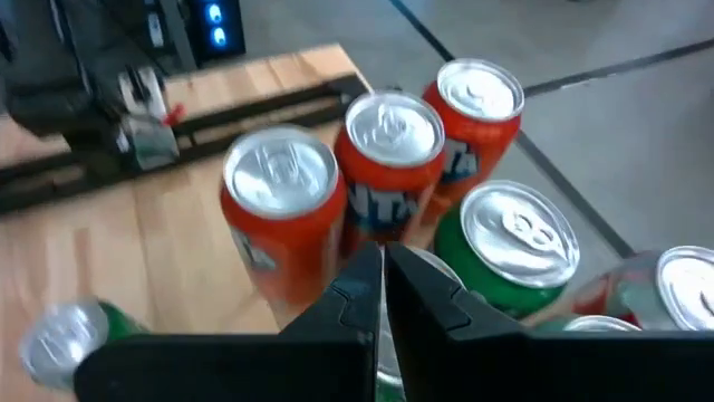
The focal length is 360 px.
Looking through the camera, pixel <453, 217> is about 6.9 inches away.
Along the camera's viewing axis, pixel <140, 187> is 18.7 inches out.
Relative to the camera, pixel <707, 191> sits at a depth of 65.0 inches.
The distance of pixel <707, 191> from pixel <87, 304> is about 90.4 inches.
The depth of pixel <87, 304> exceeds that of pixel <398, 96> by 2.3 inches.
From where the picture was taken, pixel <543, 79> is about 79.1 inches away.
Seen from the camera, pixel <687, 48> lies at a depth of 91.3 inches.
